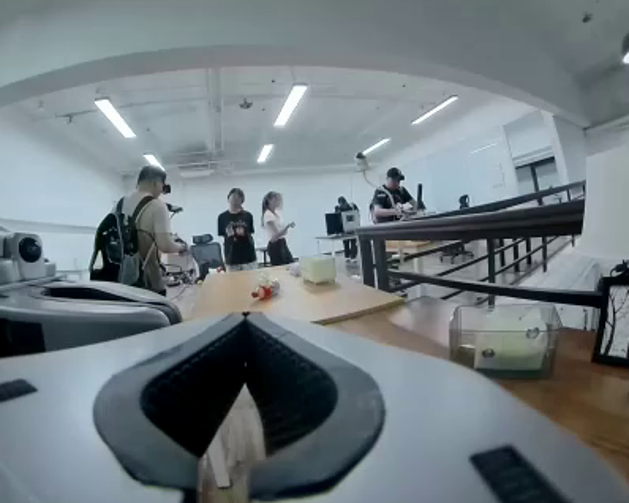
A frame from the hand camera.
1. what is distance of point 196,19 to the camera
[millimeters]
approximately 890 mm
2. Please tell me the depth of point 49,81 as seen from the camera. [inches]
approximately 25.8 in
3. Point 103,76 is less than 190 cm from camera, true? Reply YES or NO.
YES
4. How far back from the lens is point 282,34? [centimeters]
approximately 110.9 cm
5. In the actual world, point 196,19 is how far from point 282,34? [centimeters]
approximately 54.9 cm
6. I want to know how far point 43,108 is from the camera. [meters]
approximately 1.507 m
